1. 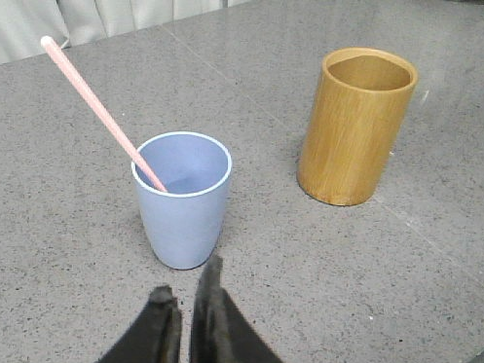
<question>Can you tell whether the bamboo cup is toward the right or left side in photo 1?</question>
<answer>right</answer>
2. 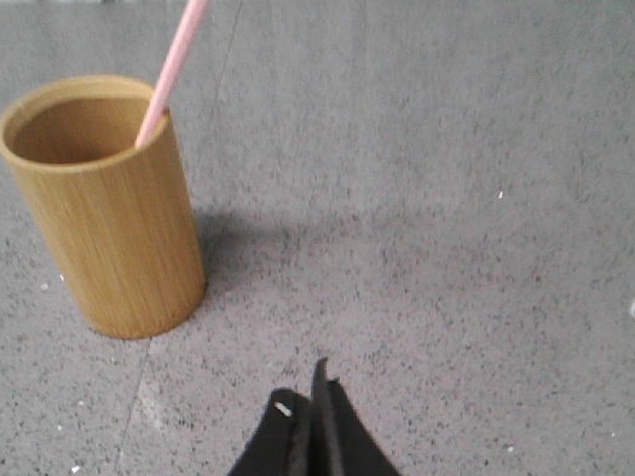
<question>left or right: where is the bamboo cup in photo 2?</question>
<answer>left</answer>
